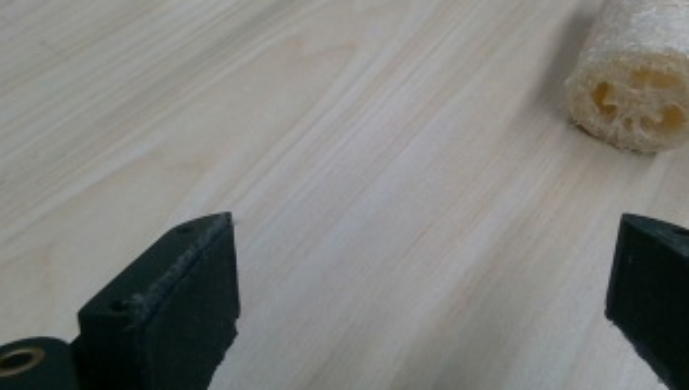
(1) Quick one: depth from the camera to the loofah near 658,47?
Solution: 0.138m.
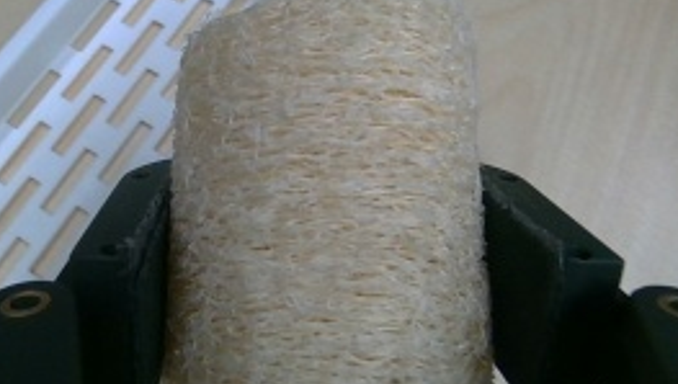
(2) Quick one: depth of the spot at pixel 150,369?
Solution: 0.070m.
